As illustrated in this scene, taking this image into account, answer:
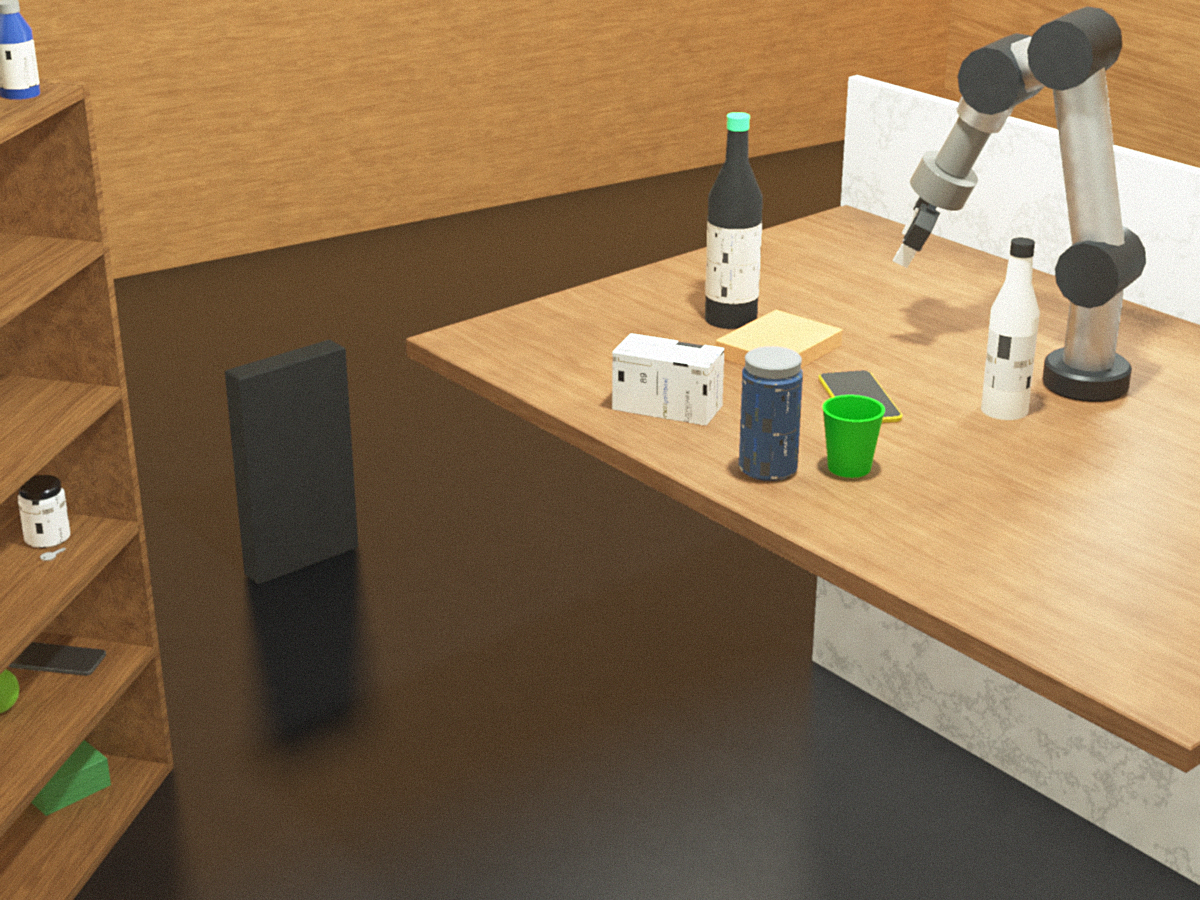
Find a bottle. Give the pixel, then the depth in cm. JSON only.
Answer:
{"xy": [1012, 338], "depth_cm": 230.6}

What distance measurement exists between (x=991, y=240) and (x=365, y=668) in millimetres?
1434

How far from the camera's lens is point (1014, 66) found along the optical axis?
7.583 feet

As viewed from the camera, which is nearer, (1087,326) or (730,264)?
(1087,326)

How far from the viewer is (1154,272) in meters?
2.675

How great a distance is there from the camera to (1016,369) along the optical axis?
2.324 metres

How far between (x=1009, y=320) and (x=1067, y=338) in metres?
0.159

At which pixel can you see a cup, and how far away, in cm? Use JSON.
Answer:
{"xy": [851, 433], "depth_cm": 217.4}

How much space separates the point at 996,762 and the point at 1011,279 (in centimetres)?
121.5

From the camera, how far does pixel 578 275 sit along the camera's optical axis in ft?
17.591

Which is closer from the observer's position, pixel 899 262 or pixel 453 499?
pixel 899 262

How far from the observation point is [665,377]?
7.646ft

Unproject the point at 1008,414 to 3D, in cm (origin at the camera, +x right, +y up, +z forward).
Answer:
(52.2, 4.5, 235.2)

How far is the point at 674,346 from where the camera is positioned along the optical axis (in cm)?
235.9

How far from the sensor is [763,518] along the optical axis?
211.8 cm

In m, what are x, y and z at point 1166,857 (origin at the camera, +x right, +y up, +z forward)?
(0.918, -0.661, 2.982)

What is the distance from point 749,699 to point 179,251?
8.905ft

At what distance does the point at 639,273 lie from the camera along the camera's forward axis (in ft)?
9.252

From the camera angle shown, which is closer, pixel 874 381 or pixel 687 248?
pixel 874 381
